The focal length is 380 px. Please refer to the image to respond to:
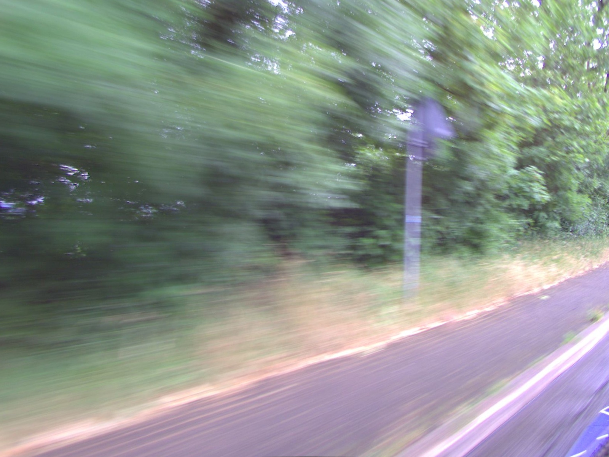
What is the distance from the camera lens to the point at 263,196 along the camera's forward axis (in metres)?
4.55

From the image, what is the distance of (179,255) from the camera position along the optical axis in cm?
482

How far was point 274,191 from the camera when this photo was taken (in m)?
4.25

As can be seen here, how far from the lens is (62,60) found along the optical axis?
175 centimetres

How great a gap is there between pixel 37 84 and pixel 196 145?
1.56 metres

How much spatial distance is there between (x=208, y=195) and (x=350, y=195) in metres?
3.86

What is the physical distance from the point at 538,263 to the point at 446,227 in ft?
7.13

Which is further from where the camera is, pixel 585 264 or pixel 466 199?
pixel 585 264

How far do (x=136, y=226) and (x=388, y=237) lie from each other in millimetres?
5105

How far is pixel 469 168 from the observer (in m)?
6.81

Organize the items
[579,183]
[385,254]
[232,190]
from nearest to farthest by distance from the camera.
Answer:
[232,190], [385,254], [579,183]

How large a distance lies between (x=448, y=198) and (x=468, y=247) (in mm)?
1373

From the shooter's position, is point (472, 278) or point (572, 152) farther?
point (572, 152)

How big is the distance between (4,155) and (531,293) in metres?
8.59

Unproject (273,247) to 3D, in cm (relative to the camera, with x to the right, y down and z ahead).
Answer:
(-52, 31, 642)

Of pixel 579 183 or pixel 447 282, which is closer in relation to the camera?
pixel 447 282

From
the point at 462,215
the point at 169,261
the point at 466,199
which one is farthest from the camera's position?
the point at 466,199

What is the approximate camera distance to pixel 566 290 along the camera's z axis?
26.2 ft

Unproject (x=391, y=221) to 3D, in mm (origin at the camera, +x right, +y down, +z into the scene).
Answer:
(1737, -144, 7561)

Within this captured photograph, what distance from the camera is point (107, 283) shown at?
3.97 m

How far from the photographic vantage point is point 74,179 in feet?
10.5

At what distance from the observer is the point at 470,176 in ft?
27.1

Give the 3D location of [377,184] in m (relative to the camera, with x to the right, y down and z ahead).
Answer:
(1.42, -0.82, 7.26)
